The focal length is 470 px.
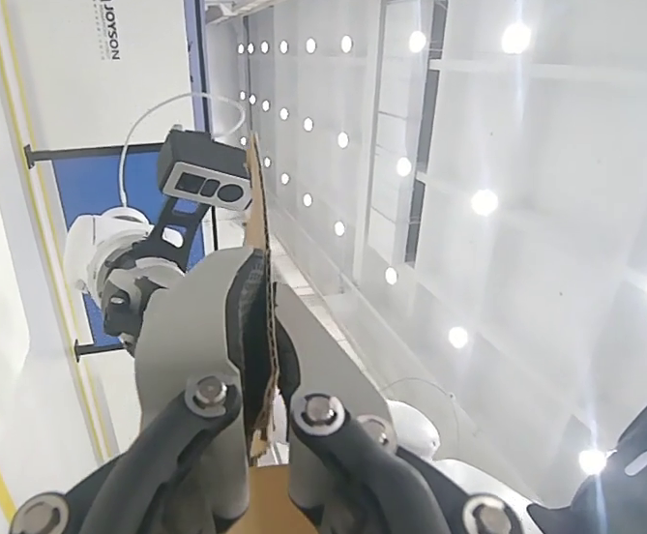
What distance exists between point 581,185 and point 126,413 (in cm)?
439.4

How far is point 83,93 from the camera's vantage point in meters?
2.562

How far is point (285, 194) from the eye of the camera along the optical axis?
8.214 meters

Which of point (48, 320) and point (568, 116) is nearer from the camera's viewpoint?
point (48, 320)

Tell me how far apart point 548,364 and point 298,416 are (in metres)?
5.200

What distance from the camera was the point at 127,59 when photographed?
2.566 meters

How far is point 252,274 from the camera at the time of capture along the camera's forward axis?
119 mm

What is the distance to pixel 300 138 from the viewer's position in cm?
784.1

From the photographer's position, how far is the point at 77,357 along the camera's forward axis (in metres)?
3.244

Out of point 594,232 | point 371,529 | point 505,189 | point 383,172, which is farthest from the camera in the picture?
point 383,172

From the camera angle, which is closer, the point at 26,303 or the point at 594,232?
the point at 26,303

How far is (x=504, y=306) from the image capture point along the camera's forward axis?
5074 mm

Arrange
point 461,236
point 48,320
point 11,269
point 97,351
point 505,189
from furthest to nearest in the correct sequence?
point 461,236
point 505,189
point 97,351
point 48,320
point 11,269

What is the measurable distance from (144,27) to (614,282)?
4.101 meters

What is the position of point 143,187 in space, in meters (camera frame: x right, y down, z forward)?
(-1.129, -0.505, 2.828)

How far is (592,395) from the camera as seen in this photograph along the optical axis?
4381mm

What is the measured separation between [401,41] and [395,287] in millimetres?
3116

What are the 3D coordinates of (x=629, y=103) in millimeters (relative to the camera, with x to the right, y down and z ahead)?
(2395, -1277, 3861)

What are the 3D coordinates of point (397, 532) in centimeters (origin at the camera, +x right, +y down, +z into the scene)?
(1.1, 3.9, 6.6)

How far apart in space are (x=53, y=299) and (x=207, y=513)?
3256 mm

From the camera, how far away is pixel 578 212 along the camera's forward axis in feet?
14.163

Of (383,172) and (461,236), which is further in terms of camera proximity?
(383,172)

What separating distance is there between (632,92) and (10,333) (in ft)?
14.906
